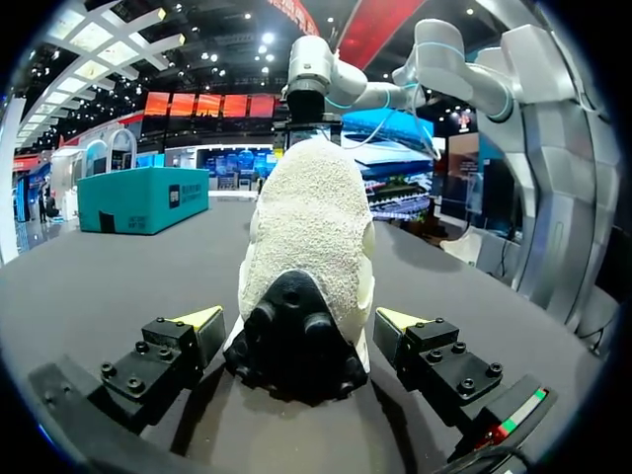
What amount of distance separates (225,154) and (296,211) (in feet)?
18.962

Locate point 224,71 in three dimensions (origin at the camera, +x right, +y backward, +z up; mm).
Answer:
(-2232, -3883, 4339)

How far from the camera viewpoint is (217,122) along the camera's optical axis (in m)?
4.554

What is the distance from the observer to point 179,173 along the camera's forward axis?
0.433 m

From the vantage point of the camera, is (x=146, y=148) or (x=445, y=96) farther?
(x=146, y=148)

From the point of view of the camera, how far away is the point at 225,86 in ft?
13.802

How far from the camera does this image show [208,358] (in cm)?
7.9

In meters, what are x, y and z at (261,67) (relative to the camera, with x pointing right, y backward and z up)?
(-1.259, -4.029, 4.403)

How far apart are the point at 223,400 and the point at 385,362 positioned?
10.4 cm

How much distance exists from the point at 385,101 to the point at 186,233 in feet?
2.261

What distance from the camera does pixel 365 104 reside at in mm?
538

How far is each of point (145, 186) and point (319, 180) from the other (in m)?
0.412

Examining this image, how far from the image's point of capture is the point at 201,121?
4.424 metres

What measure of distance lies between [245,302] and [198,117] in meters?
6.082

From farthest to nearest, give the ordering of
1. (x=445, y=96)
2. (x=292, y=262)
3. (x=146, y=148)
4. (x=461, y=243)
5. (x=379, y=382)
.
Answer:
(x=146, y=148), (x=445, y=96), (x=461, y=243), (x=379, y=382), (x=292, y=262)

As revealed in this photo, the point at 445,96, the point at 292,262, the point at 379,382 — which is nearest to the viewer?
the point at 292,262

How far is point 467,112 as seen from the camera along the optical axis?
10.577 feet

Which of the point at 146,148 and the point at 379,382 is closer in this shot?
the point at 379,382

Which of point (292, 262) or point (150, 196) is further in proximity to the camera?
point (150, 196)

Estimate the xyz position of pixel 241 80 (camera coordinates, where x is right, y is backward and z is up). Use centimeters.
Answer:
(-180.9, -420.6, 414.9)

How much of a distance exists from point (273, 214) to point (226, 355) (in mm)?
89

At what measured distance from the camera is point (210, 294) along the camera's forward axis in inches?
7.24

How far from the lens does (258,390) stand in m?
0.092
